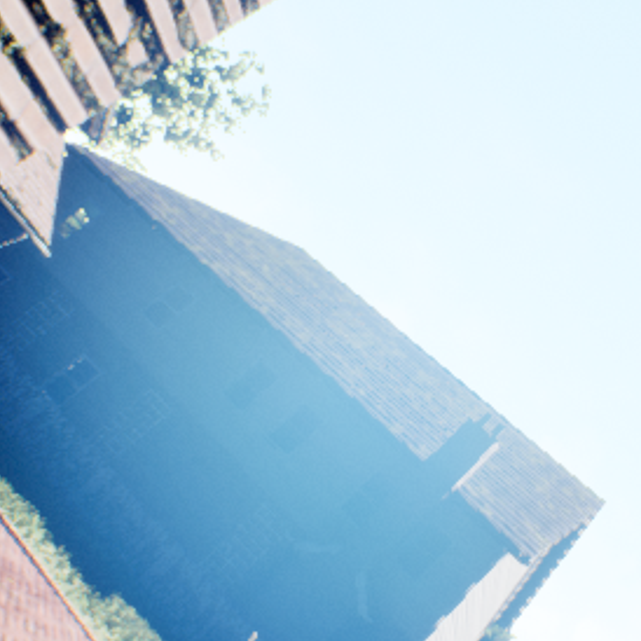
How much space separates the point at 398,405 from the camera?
22.3 m

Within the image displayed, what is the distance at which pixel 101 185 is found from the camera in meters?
27.5

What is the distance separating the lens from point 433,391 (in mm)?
24665

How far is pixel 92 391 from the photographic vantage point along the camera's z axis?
76.0 ft

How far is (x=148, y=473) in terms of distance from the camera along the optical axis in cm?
2144

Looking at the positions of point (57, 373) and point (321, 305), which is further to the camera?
point (321, 305)

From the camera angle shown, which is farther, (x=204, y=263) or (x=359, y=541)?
(x=204, y=263)

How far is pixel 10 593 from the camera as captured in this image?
1051cm

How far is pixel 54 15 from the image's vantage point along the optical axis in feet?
11.8

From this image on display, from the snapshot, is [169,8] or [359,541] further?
[359,541]

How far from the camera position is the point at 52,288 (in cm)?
2546

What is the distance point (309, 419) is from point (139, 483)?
4884 mm

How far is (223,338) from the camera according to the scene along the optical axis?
921 inches

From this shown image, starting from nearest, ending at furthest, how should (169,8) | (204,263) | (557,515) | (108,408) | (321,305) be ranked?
1. (169,8)
2. (557,515)
3. (108,408)
4. (204,263)
5. (321,305)

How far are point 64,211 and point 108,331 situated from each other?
5.23 metres

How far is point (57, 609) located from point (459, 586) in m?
10.1

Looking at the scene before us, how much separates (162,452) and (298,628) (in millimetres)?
6522

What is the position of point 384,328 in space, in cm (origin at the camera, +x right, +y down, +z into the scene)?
(251, 41, 2779)

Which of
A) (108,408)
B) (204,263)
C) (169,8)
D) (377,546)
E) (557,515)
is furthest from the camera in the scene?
(204,263)

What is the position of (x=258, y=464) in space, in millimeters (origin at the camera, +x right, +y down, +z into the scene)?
(-1586, 4053, 20978)

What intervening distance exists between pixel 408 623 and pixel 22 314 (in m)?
15.2

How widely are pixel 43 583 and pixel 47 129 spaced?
32.8 feet

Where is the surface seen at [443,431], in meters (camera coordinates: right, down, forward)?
(3.78, 3.43, 22.18)
